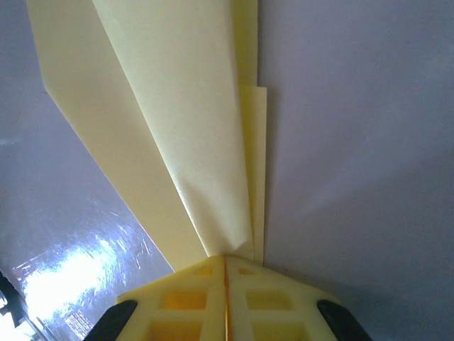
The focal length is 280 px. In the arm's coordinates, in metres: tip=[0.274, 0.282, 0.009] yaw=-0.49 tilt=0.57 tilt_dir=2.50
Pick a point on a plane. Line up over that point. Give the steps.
Plane: pixel (184, 121)
Spot straight below the gripper: (231, 268)
Gap right in the picture ~ -0.011 m
Gap up in the picture ~ 0.051 m
Picture right, in the arm's axes = (cos(yaw), sin(yaw)) = (cos(-0.49), sin(-0.49)) = (0.882, -0.471)
Picture up, in the arm's axes = (-sin(yaw), cos(yaw)) = (0.471, 0.882)
Move = gap right * picture right + gap up * picture up = -0.011 * (0.882, -0.471) + 0.051 * (0.471, 0.882) = (0.014, 0.050) m
Goal = tip + move = (0.274, 0.282) + (0.014, 0.050) = (0.288, 0.332) m
Distance to move = sqrt(0.014**2 + 0.050**2) = 0.052 m
Lined up before the move (within 0.02 m)? 0.052 >= 0.02, so no
